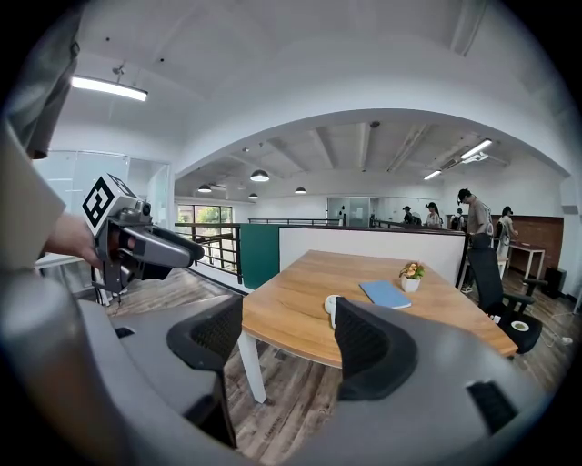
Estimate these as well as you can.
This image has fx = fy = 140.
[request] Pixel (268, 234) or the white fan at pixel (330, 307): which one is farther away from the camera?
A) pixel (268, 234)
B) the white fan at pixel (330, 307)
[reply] A
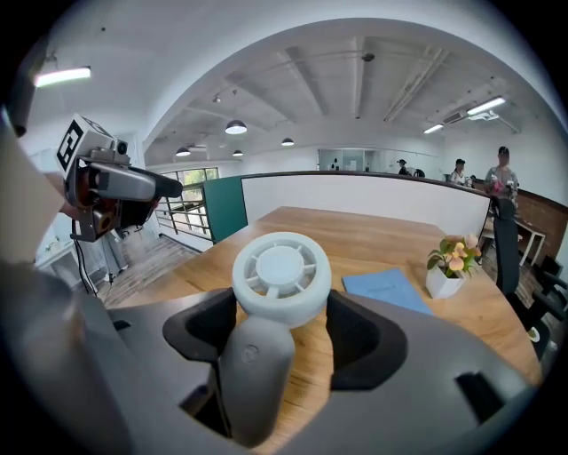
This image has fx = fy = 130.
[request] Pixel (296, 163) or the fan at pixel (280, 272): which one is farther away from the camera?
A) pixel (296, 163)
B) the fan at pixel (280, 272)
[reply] A
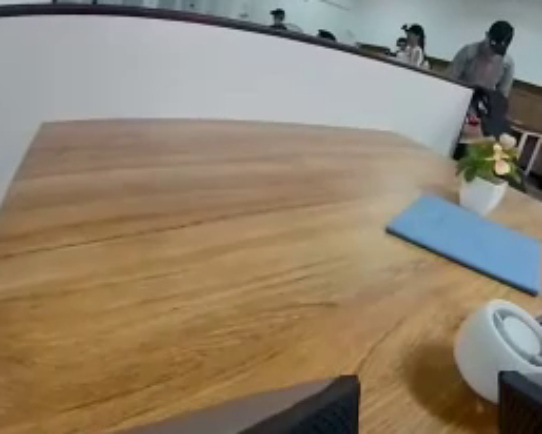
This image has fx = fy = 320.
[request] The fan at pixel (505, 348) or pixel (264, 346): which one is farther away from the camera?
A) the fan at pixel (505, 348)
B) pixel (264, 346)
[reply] B
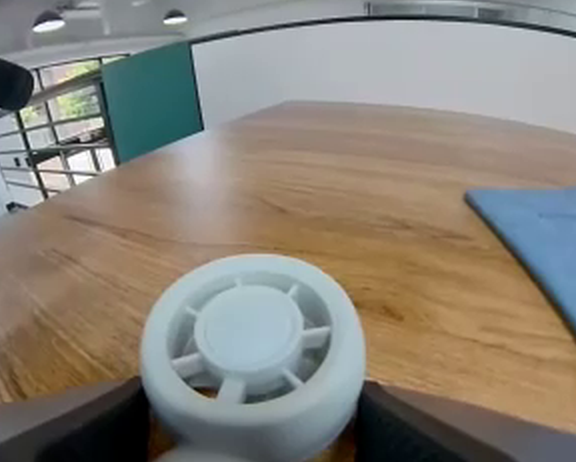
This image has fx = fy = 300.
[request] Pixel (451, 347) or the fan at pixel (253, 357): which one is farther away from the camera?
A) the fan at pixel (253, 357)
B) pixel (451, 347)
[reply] B
